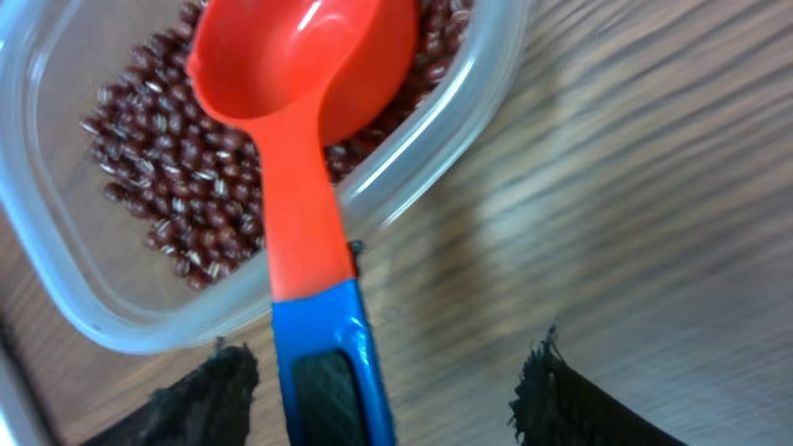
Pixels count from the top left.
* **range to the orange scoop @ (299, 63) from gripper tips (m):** 0.10
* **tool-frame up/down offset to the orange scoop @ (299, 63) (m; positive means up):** 0.06
